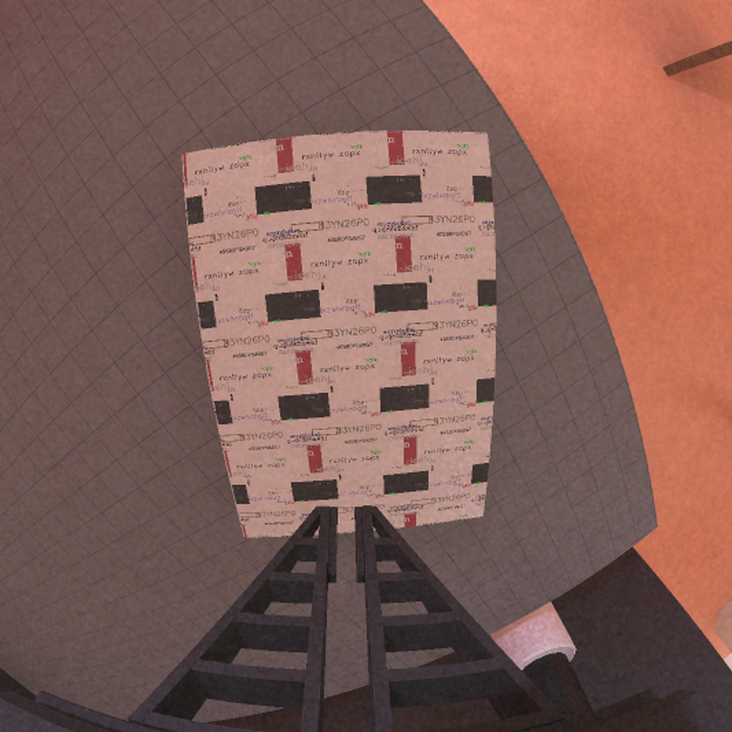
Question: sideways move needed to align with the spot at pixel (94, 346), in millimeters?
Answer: 172 millimeters to the left.

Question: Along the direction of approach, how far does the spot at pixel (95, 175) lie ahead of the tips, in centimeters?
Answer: 13.2 centimeters.

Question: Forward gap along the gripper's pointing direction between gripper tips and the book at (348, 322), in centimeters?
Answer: 10.3 centimeters.

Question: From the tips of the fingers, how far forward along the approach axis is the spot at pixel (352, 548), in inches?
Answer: 5.2 inches.

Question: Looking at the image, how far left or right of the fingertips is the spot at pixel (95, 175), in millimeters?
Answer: 162 millimeters to the left.

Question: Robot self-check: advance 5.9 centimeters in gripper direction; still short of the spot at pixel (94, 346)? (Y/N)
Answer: Y.

